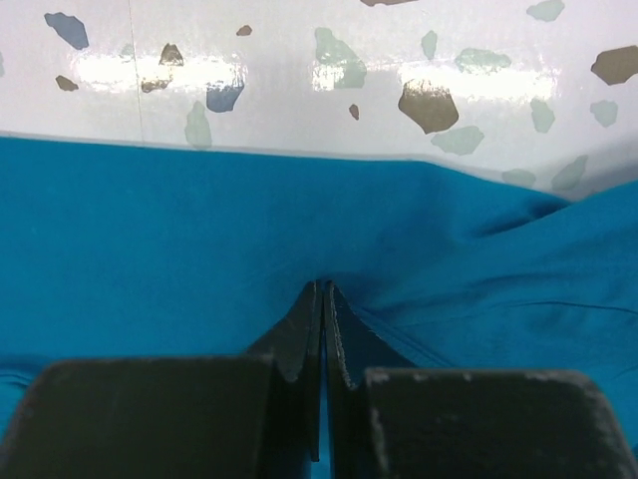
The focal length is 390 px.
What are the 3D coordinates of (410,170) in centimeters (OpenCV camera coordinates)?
(2.9, -2.6, 13.7)

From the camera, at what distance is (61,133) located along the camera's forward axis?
14.5 centimetres

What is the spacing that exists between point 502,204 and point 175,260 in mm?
122

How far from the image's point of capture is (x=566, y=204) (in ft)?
0.43

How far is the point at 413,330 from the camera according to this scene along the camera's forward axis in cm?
15.3

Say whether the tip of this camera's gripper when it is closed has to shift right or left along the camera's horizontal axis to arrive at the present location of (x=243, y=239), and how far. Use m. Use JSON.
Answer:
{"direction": "left", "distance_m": 0.030}

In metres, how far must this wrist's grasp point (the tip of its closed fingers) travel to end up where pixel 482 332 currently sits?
0.06

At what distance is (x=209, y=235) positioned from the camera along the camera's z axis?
5.88 inches

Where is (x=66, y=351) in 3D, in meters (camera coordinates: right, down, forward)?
(-0.116, 0.047, 0.173)

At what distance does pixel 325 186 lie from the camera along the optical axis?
14.1 cm

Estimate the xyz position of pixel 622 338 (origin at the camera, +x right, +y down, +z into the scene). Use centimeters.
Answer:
(10.9, 3.4, 14.2)

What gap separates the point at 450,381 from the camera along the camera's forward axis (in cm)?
3.3

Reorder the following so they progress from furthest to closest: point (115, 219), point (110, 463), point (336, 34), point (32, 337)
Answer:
point (32, 337), point (115, 219), point (336, 34), point (110, 463)

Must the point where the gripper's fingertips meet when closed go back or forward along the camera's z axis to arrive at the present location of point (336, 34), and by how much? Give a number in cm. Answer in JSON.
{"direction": "back", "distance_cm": 2.2}

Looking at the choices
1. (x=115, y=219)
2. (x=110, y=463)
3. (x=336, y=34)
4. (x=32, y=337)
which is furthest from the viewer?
(x=32, y=337)

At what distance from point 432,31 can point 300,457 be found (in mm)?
127

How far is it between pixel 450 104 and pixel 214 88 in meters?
0.08

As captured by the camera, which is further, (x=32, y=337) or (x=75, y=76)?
(x=32, y=337)

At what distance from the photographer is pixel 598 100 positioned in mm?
128

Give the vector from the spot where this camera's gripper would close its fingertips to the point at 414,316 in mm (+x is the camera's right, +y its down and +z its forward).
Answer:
(35, 9, 1)

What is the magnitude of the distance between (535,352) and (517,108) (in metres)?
0.09

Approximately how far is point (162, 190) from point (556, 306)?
15.1cm

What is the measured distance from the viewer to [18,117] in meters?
0.14

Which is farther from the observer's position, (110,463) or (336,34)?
(336,34)

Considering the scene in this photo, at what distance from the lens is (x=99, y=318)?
16.6cm

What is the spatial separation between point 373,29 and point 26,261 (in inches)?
6.41
